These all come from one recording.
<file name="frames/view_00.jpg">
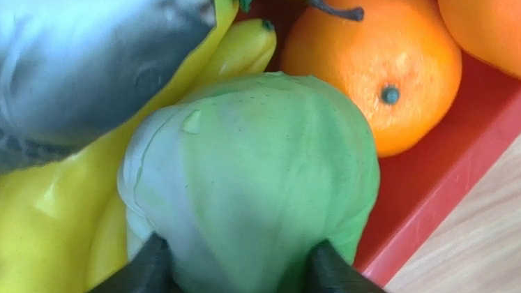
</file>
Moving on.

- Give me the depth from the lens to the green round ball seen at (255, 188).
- Its depth is about 111 millimetres.
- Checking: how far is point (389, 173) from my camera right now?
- About 183 millimetres from the camera.
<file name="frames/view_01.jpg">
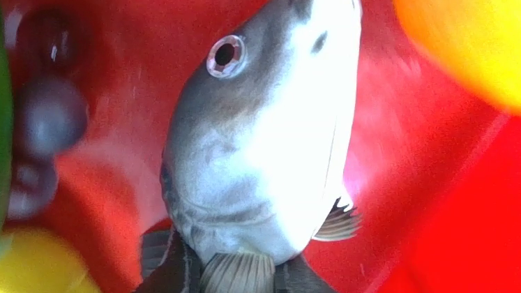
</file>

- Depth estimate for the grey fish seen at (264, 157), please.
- About 95 millimetres from the camera.
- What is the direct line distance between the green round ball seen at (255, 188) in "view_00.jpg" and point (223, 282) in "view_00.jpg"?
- The distance is about 26 millimetres.
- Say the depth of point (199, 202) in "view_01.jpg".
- About 101 millimetres from the camera.
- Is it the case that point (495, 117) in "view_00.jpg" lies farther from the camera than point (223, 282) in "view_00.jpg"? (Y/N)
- Y.
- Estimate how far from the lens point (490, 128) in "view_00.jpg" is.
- Somewhere near 173 millimetres.
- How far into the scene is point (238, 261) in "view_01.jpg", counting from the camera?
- Approximately 101 millimetres.
